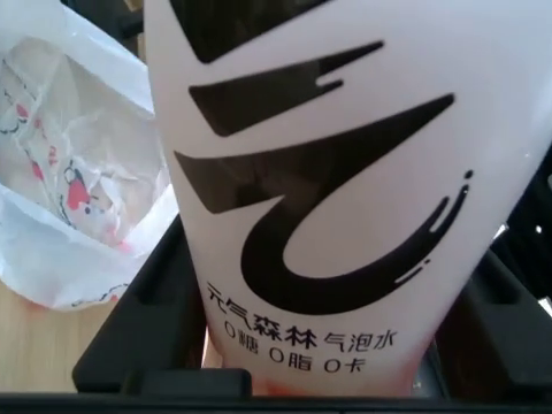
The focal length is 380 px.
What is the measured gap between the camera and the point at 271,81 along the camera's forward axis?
50mm

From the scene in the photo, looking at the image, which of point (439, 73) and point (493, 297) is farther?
point (493, 297)

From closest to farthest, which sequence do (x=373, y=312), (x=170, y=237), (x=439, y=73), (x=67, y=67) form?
(x=439, y=73) → (x=373, y=312) → (x=170, y=237) → (x=67, y=67)

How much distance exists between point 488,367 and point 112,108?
0.478 m

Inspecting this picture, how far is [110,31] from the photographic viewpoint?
616mm

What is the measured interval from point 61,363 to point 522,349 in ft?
1.087

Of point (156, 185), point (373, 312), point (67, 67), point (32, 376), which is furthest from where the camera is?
point (156, 185)

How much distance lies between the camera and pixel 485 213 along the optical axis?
0.061m

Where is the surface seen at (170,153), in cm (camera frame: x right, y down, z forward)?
(-1.8, -0.9, 6.5)

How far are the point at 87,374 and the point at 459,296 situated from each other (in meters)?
0.076

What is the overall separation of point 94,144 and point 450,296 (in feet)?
1.531

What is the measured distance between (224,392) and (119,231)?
0.406m

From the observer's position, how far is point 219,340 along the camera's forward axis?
8.7cm

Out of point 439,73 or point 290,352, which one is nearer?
point 439,73

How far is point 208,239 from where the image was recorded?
2.69 inches

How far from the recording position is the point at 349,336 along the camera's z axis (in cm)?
7.1

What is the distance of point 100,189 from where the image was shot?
44.3cm

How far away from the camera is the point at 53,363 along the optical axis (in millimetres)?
293

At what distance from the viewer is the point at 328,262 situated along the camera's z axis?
6.2 centimetres

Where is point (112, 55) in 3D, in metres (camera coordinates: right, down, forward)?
(-0.171, -0.158, 0.397)

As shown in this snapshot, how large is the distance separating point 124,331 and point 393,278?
51 millimetres

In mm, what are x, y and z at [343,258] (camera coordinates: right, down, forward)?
(11, 8, 62)

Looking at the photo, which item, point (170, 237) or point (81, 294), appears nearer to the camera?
point (170, 237)
